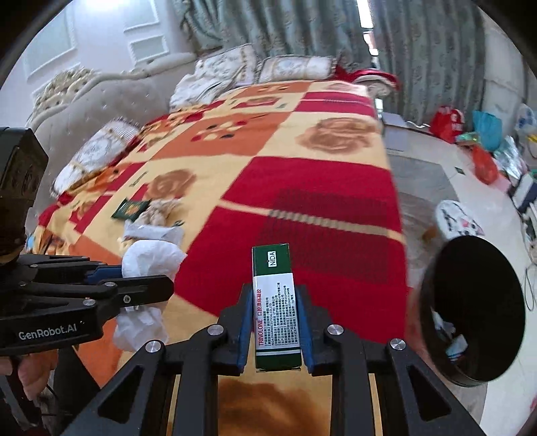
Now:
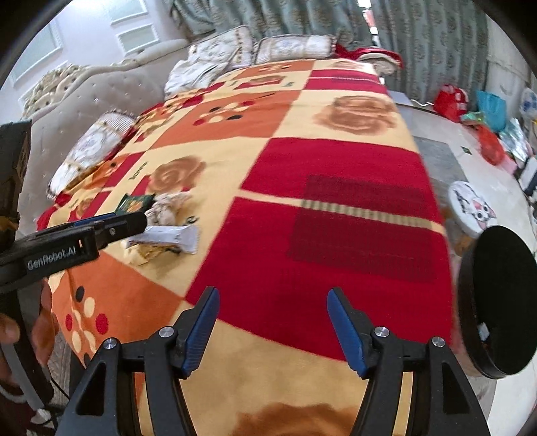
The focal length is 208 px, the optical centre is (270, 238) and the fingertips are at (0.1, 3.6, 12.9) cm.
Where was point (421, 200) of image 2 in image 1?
[383, 211]
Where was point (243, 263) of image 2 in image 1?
[216, 260]
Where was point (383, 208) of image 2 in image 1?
[346, 218]
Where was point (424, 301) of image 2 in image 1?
[376, 301]
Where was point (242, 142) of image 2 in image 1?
[229, 158]
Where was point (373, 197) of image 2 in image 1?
[337, 209]
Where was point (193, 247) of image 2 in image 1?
[177, 245]
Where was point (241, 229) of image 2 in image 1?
[218, 232]
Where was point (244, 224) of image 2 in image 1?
[221, 228]
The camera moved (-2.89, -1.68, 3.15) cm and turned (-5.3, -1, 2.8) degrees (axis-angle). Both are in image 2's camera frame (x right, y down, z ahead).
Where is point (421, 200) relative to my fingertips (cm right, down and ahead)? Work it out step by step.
In image 1: (383, 211)
Lens distortion: too large to triangulate
Depth ≈ 18.0 cm
Right of the camera ≈ 16.6 cm
Down from the camera ≈ -4.2 cm
Offset = (right, down, depth) - fingertips = (16.6, -4.2, 18.0) - (0.1, 3.6, 12.9) = (16.5, -7.8, 5.1) cm
Between the fingers? no
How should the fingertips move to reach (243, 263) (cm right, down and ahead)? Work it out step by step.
In image 1: (216, 260)
Lens distortion: too large to triangulate
Depth ≈ 18.5 cm
Right of the camera = (x - centre x) · depth / focal length = (243 - 270) · 18.5 / 208 = -2.4 cm
Down from the camera = (y - centre y) · depth / focal length = (263 - 238) · 18.5 / 208 = 2.2 cm
Offset = (right, down, depth) - fingertips = (-2.4, 2.2, 18.5) - (0.1, 3.6, 12.9) = (-2.5, -1.4, 5.6) cm
Between the fingers? no
